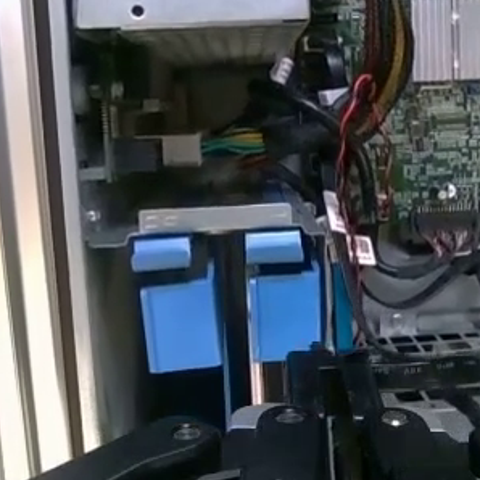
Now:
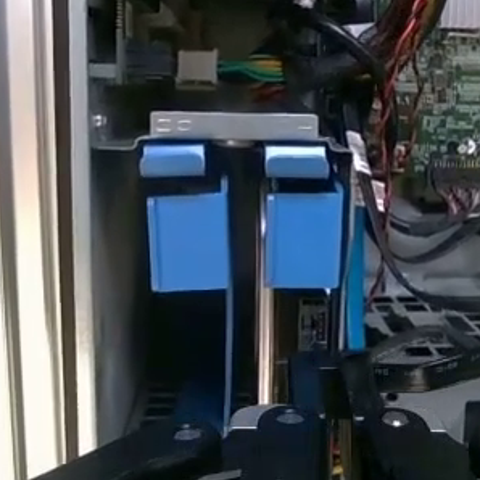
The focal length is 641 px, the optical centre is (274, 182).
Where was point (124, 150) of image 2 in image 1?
[117, 247]
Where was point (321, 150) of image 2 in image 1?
[296, 235]
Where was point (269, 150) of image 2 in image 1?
[249, 238]
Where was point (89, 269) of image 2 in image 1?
[90, 360]
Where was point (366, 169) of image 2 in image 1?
[344, 229]
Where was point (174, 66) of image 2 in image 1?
[159, 159]
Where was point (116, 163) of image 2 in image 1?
[110, 253]
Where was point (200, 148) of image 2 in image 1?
[186, 241]
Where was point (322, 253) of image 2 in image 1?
[303, 328]
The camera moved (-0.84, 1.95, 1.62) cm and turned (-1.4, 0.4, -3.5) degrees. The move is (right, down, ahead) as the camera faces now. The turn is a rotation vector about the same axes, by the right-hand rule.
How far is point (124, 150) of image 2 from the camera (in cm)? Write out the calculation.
In image 1: (117, 247)
Lens distortion: small
Without the rotation = (117, 247) rotated by (1.4, -0.4, 3.5) degrees = (109, 221)
Shift in y = 221 − 150 = 71 px
Pixels from centre = 221 − 182 = 39 px
Depth = (focal length × move down − pixels from centre × move ahead) / shift = (641 × 1.95 − 39 × 1.62) / 71 = (1249.95 − 63.18) / 71 = 1186.77 / 71 = 16.7 cm
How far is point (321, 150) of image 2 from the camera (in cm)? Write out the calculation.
In image 1: (296, 235)
Lens distortion: small
Without the rotation = (296, 235) rotated by (1.4, -0.4, 3.5) degrees = (289, 220)
Shift in y = 220 − 150 = 70 px
Pixels from centre = 220 − 182 = 38 px
Depth = (focal length × move down − pixels from centre × move ahead) / shift = (641 × 1.95 − 38 × 1.62) / 70 = (1249.95 − 61.56) / 70 = 1188.39 / 70 = 17.0 cm
